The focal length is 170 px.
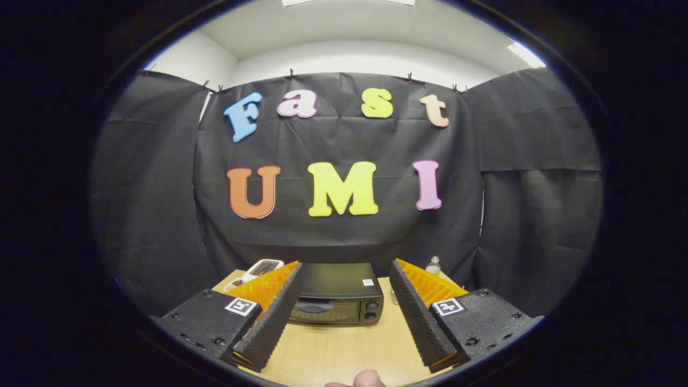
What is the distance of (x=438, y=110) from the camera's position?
82.6 centimetres

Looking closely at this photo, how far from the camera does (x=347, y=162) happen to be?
0.87 meters

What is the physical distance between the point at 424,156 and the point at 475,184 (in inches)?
14.95

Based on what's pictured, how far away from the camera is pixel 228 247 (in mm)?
786

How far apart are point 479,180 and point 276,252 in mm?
1244

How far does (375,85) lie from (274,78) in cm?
68.7

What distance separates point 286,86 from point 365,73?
0.53 metres

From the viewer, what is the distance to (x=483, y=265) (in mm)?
746

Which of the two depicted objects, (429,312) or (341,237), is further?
(341,237)

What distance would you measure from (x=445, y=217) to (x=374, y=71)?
3.796 ft

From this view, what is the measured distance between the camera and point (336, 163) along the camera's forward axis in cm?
86.7

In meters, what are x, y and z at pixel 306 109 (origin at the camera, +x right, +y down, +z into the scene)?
(-0.245, -0.567, 0.851)

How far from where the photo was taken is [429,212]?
86.8 cm

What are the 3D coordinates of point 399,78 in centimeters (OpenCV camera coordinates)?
(33.8, -91.0, 86.0)

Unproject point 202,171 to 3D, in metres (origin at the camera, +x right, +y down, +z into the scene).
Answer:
(-0.889, -0.173, 0.754)

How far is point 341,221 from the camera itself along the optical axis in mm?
846

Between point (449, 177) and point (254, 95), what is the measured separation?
135.1 cm

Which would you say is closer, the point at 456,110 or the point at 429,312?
the point at 429,312

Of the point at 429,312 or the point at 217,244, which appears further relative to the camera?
the point at 217,244

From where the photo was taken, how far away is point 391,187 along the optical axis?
869mm

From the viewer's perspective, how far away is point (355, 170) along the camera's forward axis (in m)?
0.87
